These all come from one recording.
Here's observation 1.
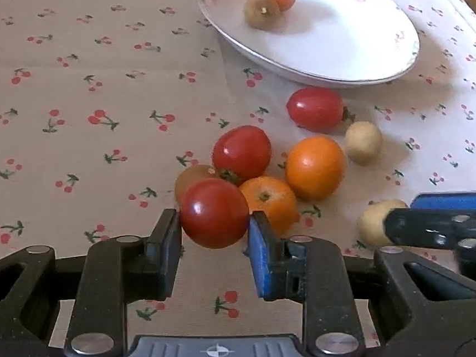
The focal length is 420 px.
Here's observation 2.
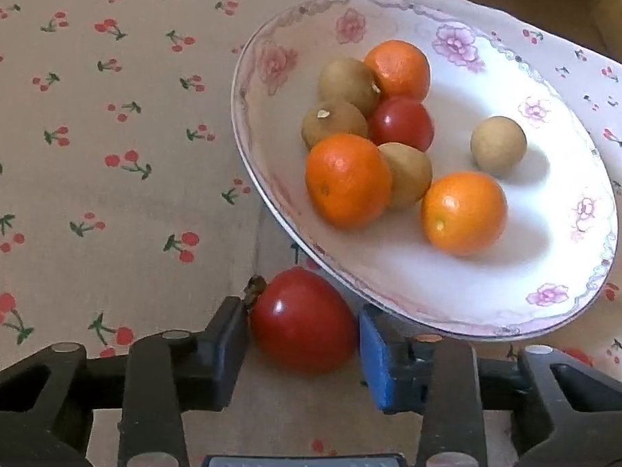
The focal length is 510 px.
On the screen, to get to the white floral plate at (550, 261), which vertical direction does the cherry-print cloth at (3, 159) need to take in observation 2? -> down
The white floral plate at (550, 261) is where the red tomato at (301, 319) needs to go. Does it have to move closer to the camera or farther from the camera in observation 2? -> farther
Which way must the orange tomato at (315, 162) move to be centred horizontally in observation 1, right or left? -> left
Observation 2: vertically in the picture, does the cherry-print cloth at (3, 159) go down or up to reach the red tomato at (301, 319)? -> down
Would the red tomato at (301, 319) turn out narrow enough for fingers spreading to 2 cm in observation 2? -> no
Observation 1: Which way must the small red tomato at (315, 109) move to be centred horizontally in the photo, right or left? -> left
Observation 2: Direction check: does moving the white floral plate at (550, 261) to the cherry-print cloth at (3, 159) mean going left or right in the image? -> left
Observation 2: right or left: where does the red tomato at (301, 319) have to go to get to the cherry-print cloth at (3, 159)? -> left
